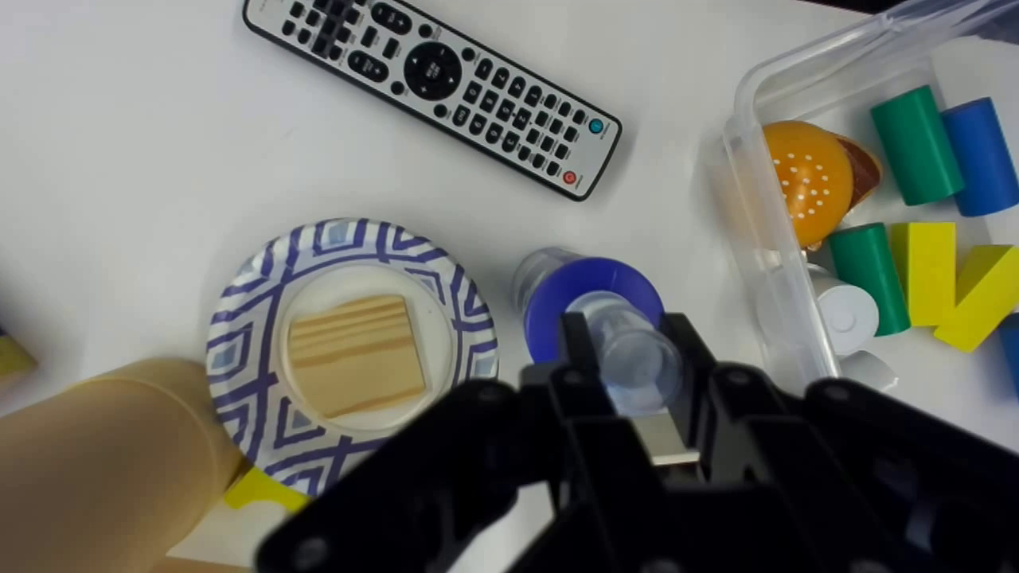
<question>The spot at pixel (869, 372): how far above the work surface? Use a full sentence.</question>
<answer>Relative to the work surface, the height of the spot at pixel (869, 372) is 3 centimetres.</answer>
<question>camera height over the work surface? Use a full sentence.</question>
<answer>The lens's height over the work surface is 34 centimetres.</answer>
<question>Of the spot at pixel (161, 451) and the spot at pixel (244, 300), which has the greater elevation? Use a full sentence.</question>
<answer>Of the spot at pixel (161, 451) and the spot at pixel (244, 300), the spot at pixel (161, 451) is higher.</answer>
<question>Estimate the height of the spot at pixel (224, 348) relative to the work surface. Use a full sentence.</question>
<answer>The spot at pixel (224, 348) is 4 centimetres above the work surface.</answer>
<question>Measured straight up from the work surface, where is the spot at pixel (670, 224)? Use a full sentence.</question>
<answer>Relative to the work surface, the height of the spot at pixel (670, 224) is 0 centimetres.</answer>
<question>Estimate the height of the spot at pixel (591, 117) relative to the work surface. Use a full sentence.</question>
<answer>Relative to the work surface, the height of the spot at pixel (591, 117) is 2 centimetres.</answer>
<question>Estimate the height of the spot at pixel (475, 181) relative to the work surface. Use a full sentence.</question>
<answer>The spot at pixel (475, 181) is 0 centimetres above the work surface.</answer>
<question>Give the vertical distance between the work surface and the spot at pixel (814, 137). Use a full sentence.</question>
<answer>Measured up from the work surface, the spot at pixel (814, 137) is at 3 centimetres.</answer>
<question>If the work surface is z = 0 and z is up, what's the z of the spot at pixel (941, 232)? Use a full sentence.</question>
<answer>Relative to the work surface, the height of the spot at pixel (941, 232) is 2 centimetres.</answer>
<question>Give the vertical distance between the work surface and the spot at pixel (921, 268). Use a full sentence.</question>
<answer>Measured up from the work surface, the spot at pixel (921, 268) is at 2 centimetres.</answer>
